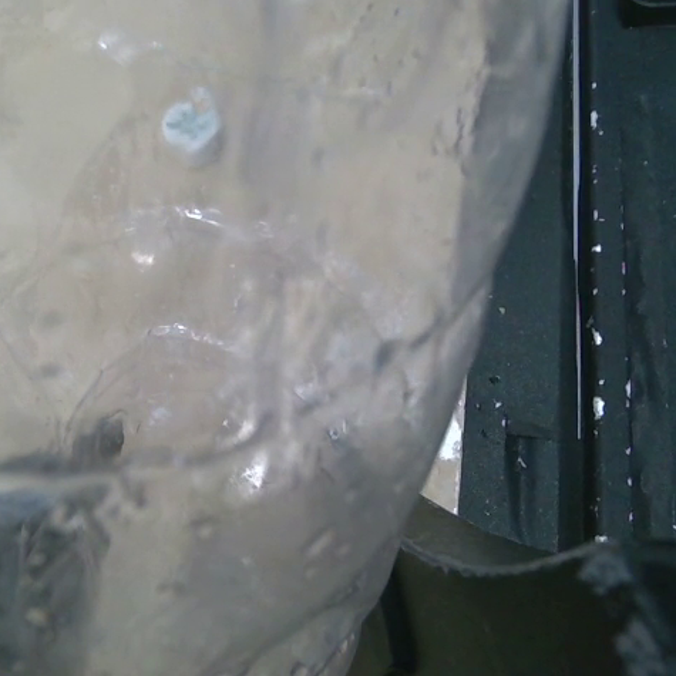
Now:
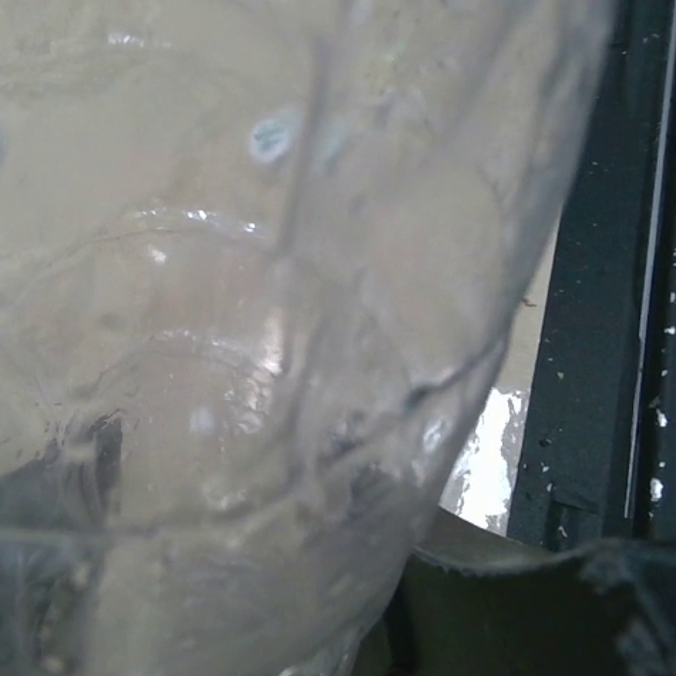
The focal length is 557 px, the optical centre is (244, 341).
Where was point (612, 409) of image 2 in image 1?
[555, 335]
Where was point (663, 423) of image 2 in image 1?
[599, 341]
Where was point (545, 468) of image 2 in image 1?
[498, 404]
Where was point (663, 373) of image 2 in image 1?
[594, 292]
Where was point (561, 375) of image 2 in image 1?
[503, 310]
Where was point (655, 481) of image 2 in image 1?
[597, 400]
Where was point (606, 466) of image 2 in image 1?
[556, 391]
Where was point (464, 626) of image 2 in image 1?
on the gripper
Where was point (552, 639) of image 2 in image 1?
on the gripper
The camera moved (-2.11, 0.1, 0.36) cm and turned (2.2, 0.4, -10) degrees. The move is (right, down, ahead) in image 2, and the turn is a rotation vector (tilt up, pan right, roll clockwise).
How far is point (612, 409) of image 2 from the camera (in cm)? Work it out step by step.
Same point in image 1: (555, 335)
Lens distortion: small
With the camera's turn undone = (555, 335) rotated by (-2.2, -0.4, 10) degrees = (545, 410)
Parallax in x = 545 − 612 = -67 px
Pixels from centre = 545 − 244 = 301 px
Depth = (focal length × move right − pixels from centre × move ahead) / parallax = (557 × (-2.11) − 301 × 0.36) / (-67) = (-1175.27 − 108.36) / (-67) = -1283.63 / (-67) = 19.2 cm
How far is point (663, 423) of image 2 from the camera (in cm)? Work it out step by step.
Same point in image 1: (599, 341)
Lens distortion: too large to triangulate
Depth by eye ≈ 18.1 cm
